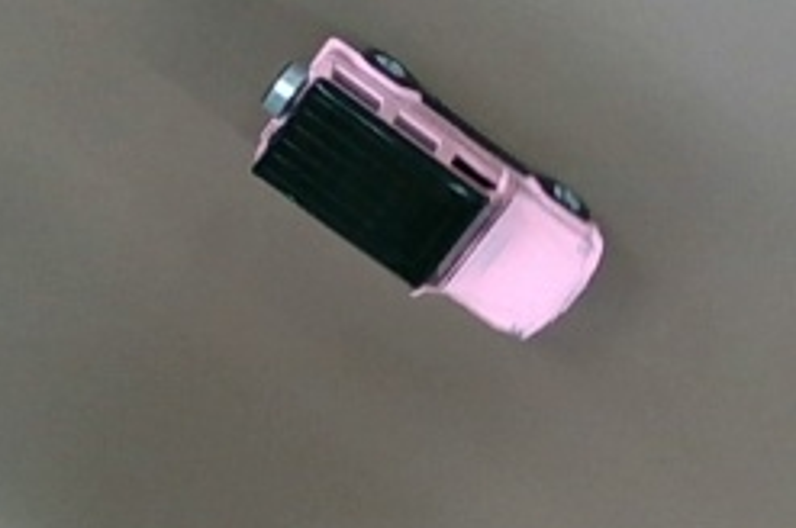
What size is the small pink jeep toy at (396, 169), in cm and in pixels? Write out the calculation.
Actual size ~ 12.8 cm
Edges: (275, 80), (571, 299)
Size in the image = sqrt((571 - 275)**2 + (299 - 80)**2) = 368 px
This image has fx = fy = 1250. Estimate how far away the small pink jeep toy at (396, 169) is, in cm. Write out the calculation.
Distance = focal length * actual size / size in the image = 1250 * 12.8 / 368 = 43.5 cm
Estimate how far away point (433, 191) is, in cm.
41.3
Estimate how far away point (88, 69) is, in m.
0.469
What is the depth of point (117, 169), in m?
0.477
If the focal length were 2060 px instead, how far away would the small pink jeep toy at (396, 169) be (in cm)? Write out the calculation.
Distance = focal length * actual size / size in the image = 2060 * 12.8 / 368 = 71.7 cm
